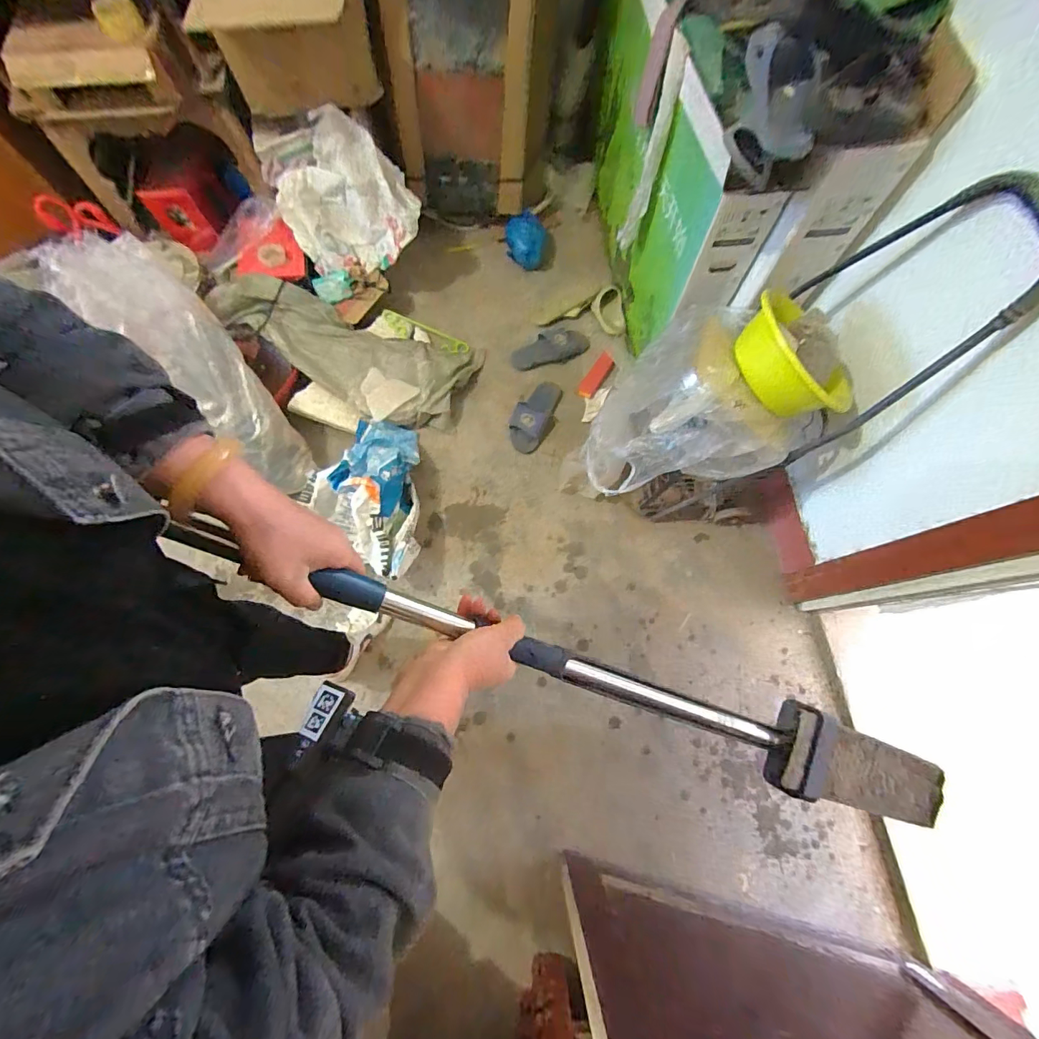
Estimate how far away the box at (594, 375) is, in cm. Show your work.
Edge pixels: (610, 355), (580, 397)
Actual span ≈ 17.7 cm
Apparent span = sqrt((610 - 580)^2 + (397 - 355)^2) = 52 px
Focal length ≈ 440 px
Depth = focal length * actual span / apparent span = 440 * 17.7 / 52 = 149.8 cm
